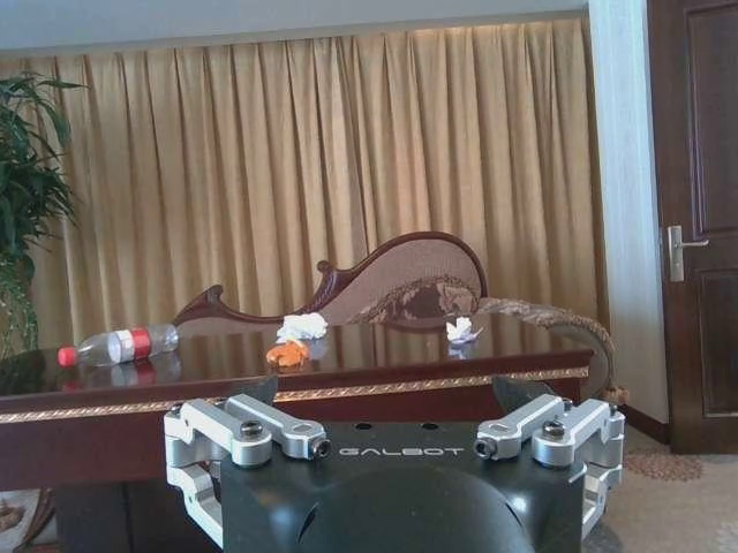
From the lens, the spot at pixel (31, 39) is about 7.9 ft away.
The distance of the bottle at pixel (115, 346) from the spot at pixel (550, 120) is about 9.2 ft.
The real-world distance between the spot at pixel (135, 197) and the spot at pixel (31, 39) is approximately 3.1 ft.
